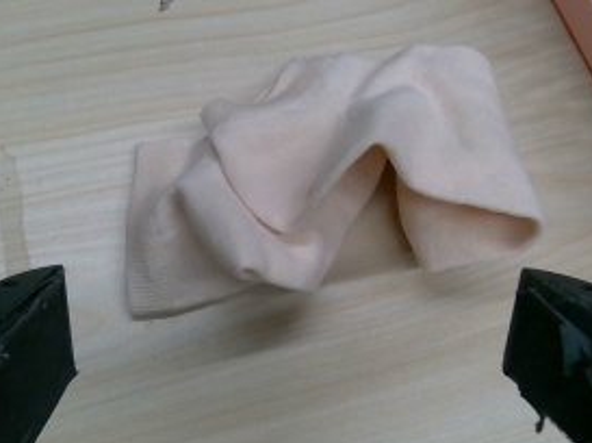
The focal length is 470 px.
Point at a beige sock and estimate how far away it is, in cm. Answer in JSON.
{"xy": [250, 196], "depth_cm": 17.3}
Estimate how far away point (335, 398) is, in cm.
17.0
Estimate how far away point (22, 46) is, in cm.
21.1
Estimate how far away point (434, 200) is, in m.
0.17
